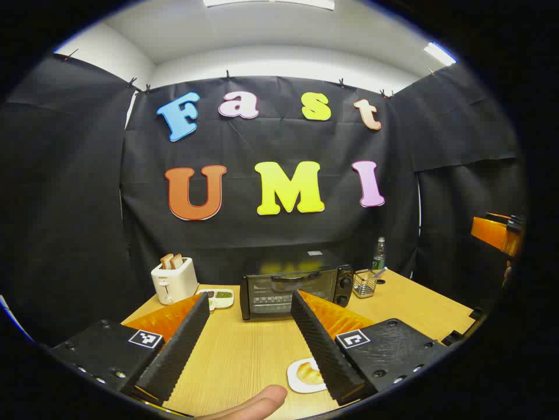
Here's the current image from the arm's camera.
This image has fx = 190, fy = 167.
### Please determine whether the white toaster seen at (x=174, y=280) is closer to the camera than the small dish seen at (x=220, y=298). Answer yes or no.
yes

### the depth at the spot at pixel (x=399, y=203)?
about 36.0 in

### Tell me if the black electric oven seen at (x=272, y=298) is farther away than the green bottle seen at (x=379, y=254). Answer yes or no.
no

